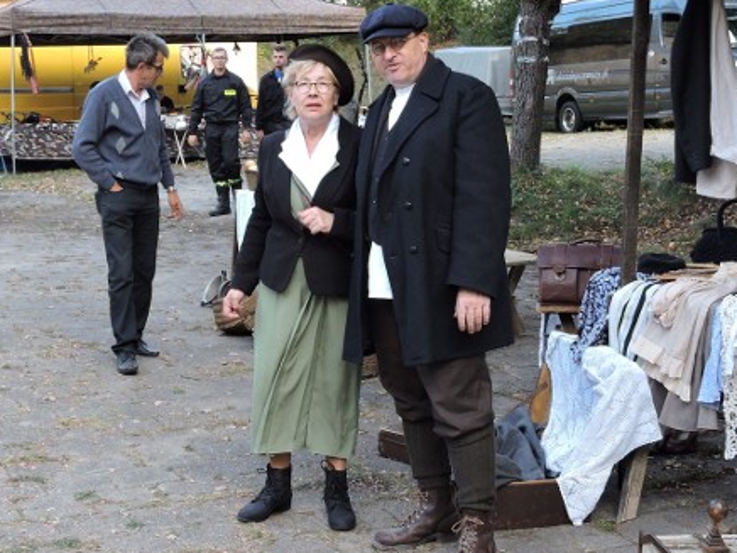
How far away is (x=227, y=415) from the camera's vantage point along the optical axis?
21.2ft

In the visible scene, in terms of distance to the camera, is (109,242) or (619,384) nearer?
(619,384)

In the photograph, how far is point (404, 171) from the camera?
4.25 metres

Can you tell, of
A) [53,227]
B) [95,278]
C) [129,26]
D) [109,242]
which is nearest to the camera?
[109,242]

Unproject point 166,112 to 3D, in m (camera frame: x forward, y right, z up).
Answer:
(21.38, -3.44, 2.79)

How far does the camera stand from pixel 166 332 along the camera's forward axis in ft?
27.7

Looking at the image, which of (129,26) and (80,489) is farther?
(129,26)

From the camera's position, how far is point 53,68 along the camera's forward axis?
2173 cm

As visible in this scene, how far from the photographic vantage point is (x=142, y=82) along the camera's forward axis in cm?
715

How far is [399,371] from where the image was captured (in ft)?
14.8

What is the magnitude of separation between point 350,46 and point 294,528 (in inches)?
1216

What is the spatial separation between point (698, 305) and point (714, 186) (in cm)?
127

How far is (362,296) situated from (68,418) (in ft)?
8.21

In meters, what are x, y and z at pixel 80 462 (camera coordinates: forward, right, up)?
(5.67, -1.29, -0.83)

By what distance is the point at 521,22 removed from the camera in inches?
525

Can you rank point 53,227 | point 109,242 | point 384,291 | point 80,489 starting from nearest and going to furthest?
point 384,291 → point 80,489 → point 109,242 → point 53,227

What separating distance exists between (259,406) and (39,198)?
12.6m

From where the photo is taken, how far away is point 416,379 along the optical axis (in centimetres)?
449

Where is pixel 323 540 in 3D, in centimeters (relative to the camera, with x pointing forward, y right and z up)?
(474, -17, -97)

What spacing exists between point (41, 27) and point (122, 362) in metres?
10.0

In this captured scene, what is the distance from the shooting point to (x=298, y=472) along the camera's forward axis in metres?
5.54

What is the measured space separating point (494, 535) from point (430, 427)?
18.3 inches
